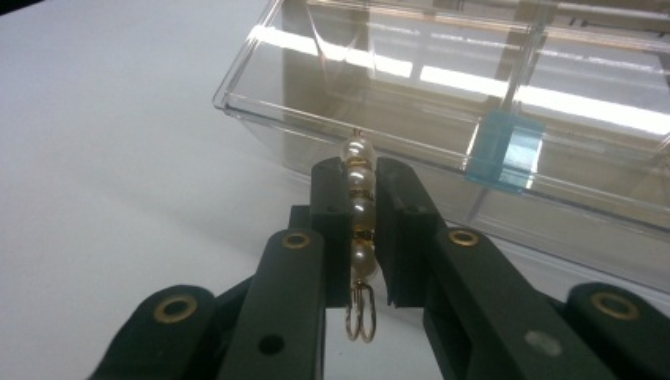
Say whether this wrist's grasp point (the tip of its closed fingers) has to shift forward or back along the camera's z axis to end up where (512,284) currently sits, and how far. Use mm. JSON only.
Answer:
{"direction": "back", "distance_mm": 52}

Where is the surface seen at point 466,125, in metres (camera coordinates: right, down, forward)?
(0.107, -0.051, 0.277)

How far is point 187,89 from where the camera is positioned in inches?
13.31

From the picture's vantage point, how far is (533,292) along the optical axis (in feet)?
0.191

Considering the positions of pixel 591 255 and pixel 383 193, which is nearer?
pixel 383 193

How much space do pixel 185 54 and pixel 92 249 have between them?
26.3 cm

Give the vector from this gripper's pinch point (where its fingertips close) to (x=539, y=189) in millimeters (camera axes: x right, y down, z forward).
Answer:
(65, -7, 11)

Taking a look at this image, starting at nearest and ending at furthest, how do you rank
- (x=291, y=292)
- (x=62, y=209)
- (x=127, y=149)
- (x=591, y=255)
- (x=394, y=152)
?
(x=291, y=292), (x=394, y=152), (x=591, y=255), (x=62, y=209), (x=127, y=149)

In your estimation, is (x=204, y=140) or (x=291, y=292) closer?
(x=291, y=292)

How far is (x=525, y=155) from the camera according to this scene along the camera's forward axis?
124 millimetres

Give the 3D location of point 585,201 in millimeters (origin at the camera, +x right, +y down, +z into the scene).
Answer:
(90, 4, 122)

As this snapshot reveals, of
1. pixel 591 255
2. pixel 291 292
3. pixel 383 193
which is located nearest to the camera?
pixel 291 292

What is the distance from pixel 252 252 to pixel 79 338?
0.310 feet

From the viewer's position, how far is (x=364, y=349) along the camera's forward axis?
0.168 meters

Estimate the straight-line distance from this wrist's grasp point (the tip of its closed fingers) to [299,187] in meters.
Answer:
0.135

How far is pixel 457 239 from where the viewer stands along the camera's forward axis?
0.074 m

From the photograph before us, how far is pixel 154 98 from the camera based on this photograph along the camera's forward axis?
12.89 inches

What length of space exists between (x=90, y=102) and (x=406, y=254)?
1.197ft

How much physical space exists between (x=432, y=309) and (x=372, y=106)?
9.31 inches

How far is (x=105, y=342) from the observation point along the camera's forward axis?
172 millimetres

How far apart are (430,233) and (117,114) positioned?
32.8cm

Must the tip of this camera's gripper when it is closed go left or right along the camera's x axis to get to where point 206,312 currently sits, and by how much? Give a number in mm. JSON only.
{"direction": "left", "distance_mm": 30}

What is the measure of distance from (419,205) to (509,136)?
0.219 feet

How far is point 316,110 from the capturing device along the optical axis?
0.249m

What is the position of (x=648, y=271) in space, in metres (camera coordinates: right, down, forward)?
(0.164, 0.043, 0.179)

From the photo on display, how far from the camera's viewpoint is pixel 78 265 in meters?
0.203

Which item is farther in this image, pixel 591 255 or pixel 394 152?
pixel 591 255
